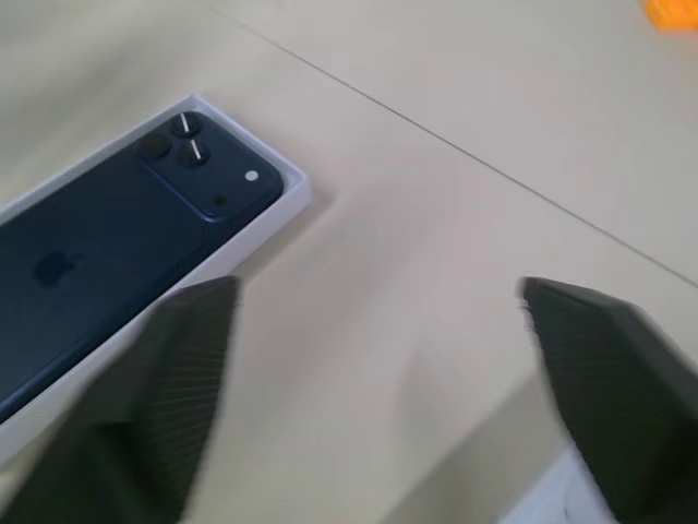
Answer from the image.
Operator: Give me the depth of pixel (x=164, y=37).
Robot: 287 mm
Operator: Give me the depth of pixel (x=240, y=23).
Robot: 293 mm
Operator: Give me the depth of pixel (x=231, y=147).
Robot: 218 mm
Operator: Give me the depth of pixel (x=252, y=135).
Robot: 222 mm
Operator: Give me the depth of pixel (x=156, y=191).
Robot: 208 mm
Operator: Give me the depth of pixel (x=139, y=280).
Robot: 186 mm
